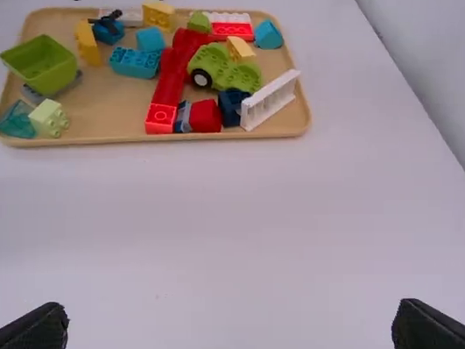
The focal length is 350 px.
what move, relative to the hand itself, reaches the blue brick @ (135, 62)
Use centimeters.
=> 12.7 centimetres to the left, 3.2 centimetres up and 40.7 centimetres forward.
